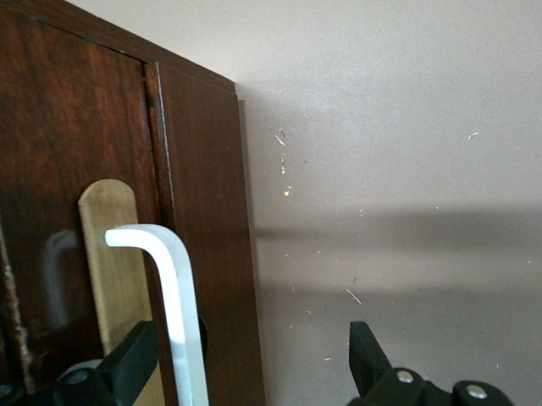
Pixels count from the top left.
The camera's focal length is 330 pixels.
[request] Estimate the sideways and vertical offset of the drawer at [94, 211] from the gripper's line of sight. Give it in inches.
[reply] left: 2.5in; up: 2.5in
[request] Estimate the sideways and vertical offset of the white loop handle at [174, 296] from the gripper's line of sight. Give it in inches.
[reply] left: 1.2in; up: 1.1in
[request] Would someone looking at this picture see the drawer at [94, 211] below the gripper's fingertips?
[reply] no
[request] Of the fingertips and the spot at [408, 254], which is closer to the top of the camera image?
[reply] the spot at [408, 254]
